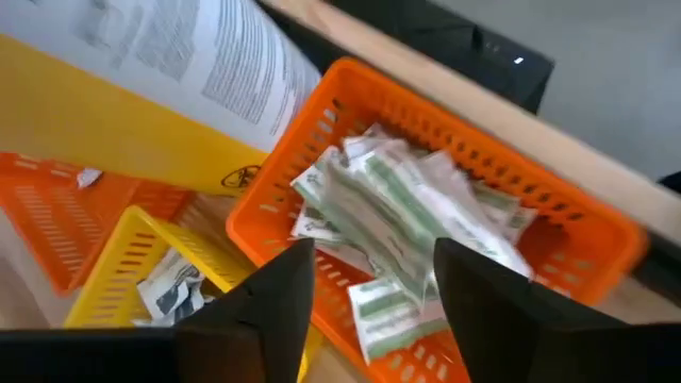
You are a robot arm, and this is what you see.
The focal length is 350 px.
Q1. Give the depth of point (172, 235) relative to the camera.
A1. ~19.9 cm

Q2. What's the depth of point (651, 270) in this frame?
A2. ~15.0 cm

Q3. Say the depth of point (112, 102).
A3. ~10.8 cm

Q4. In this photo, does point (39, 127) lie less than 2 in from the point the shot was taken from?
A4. No

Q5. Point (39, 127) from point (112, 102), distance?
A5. ~2.1 cm

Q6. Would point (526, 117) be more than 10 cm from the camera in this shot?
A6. Yes

